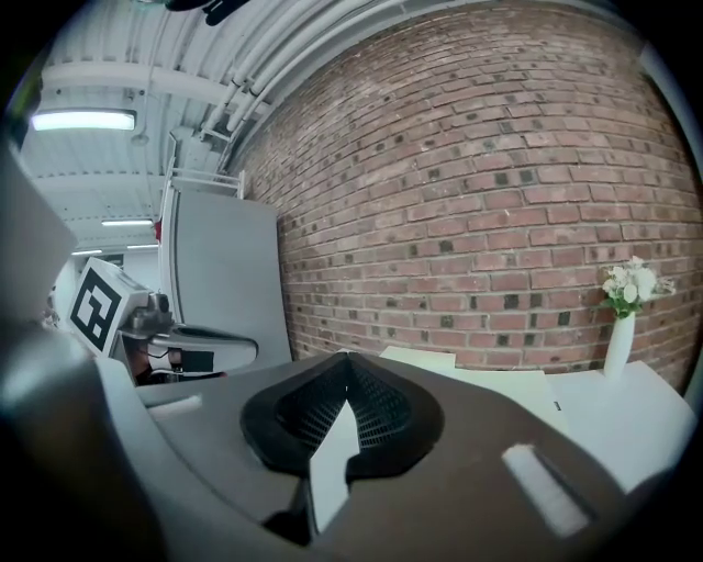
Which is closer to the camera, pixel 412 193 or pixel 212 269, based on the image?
pixel 412 193

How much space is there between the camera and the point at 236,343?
142 millimetres

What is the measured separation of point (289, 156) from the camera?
34.38 inches

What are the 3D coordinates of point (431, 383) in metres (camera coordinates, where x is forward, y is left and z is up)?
(0.064, -0.037, -0.050)

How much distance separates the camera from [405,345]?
565 mm

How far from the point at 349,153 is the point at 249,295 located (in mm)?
799

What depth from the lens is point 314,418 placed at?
0.067 metres

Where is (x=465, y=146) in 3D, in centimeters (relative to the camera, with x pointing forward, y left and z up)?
(38.2, -36.2, 40.9)

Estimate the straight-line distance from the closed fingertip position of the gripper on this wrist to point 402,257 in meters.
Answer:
0.492

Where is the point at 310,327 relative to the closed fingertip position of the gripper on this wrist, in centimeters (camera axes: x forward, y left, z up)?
(76.2, 21.6, -23.4)

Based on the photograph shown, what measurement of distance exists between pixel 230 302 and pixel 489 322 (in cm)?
98.0

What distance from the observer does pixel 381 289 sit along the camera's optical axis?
60.5cm

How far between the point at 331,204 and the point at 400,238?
0.361 meters

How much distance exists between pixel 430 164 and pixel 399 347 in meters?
0.657

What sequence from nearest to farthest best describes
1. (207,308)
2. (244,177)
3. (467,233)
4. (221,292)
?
(467,233) < (207,308) < (221,292) < (244,177)

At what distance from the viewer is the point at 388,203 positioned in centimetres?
55.8

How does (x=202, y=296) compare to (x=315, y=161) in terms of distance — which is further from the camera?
(x=315, y=161)

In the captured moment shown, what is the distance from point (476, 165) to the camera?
1.237ft

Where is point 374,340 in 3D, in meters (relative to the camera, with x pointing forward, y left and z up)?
(0.642, -0.093, -0.266)

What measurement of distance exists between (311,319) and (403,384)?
0.848m

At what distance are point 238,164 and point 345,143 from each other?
159.9 centimetres

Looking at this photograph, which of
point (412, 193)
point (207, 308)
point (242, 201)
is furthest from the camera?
point (242, 201)

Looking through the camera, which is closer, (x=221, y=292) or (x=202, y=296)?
(x=202, y=296)

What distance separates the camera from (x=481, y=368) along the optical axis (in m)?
0.412

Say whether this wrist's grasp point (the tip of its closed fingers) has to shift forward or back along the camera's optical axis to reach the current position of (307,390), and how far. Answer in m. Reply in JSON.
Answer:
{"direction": "back", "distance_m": 0.042}

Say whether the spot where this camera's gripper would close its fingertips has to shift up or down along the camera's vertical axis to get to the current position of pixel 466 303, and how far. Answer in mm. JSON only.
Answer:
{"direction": "down", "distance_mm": 33}

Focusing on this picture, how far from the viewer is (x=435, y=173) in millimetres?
454
